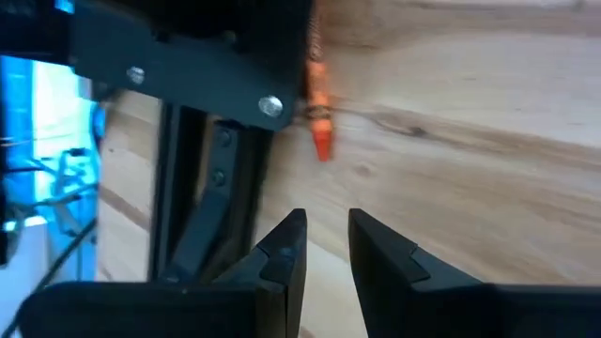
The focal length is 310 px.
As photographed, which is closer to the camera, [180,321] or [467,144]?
[180,321]

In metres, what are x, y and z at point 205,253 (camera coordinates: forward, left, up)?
(0.157, 0.050, -0.043)

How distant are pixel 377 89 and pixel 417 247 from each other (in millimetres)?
79

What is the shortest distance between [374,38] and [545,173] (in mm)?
83

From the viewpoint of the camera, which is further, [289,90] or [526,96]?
[289,90]

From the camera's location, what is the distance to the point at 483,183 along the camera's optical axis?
11.4cm

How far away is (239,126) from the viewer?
0.15 metres

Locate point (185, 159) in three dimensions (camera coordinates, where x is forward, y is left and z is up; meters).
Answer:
(0.185, 0.071, 0.008)

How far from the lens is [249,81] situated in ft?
0.45

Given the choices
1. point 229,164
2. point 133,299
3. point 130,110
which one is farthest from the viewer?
point 130,110

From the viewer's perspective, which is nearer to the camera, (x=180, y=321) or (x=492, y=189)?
(x=180, y=321)

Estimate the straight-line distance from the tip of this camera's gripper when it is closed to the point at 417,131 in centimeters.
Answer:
5.4

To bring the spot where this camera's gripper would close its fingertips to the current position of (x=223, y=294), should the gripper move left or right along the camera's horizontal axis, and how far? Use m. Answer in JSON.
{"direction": "left", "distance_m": 0.019}

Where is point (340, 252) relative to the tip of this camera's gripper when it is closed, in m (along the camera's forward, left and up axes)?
(0.042, -0.009, -0.021)

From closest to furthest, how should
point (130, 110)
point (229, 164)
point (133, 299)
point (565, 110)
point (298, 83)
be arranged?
point (133, 299), point (565, 110), point (298, 83), point (229, 164), point (130, 110)

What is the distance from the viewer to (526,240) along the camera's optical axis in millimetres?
109

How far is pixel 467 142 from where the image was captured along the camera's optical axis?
11.6cm

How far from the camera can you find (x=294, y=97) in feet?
0.42

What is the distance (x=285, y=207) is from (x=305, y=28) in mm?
90

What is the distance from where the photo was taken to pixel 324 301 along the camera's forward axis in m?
0.16

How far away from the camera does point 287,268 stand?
6.3 centimetres

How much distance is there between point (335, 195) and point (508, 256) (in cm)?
7.4

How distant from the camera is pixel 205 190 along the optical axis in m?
0.16

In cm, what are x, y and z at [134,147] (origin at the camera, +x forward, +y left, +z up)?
(24.0, 13.3, 1.9)

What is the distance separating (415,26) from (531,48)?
0.04 m

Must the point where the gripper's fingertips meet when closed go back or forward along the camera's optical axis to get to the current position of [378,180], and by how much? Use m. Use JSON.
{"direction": "forward", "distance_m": 0.027}

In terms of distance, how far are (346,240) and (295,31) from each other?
0.10 m
